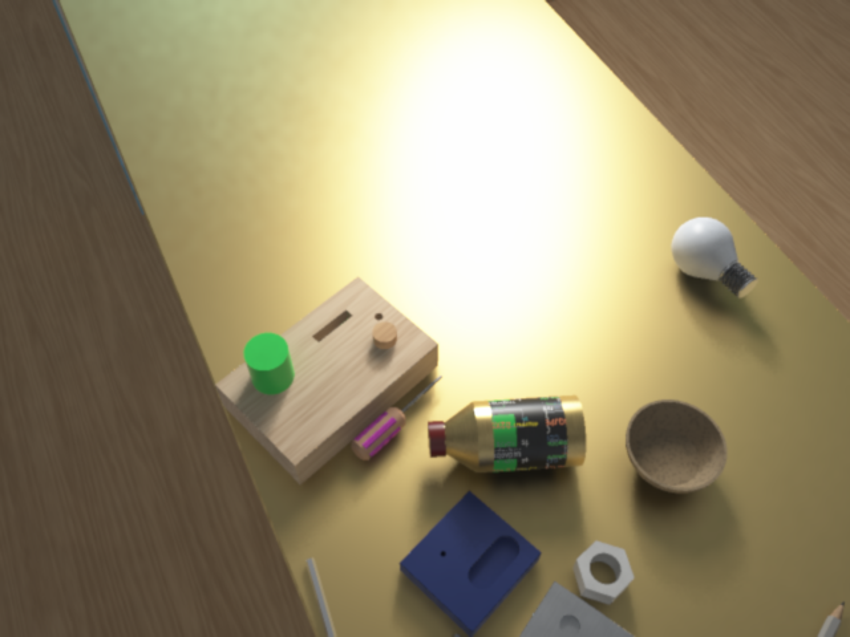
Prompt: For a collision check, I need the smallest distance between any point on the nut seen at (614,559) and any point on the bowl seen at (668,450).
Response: Approximately 5.8cm

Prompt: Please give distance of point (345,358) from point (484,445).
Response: Approximately 14.6cm

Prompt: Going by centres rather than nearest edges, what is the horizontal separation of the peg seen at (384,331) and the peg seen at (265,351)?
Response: Approximately 10.2cm

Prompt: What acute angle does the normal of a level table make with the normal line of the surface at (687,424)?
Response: Approximately 57°

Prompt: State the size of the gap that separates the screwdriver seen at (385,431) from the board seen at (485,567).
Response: Approximately 8.0cm

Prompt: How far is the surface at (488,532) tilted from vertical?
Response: Approximately 89°

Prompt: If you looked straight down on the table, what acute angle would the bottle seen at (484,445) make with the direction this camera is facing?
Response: Approximately 86°

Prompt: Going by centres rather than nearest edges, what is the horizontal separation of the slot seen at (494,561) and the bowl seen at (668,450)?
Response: Approximately 17.8cm

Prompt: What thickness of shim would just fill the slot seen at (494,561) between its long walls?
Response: Approximately 2.1cm

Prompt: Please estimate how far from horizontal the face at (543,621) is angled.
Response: Approximately 0°

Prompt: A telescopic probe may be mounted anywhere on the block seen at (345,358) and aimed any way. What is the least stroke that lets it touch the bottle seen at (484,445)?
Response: Approximately 4.5cm

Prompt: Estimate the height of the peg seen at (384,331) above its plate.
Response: Approximately 1.2cm

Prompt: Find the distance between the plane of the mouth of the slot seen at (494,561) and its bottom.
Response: Approximately 0.5cm

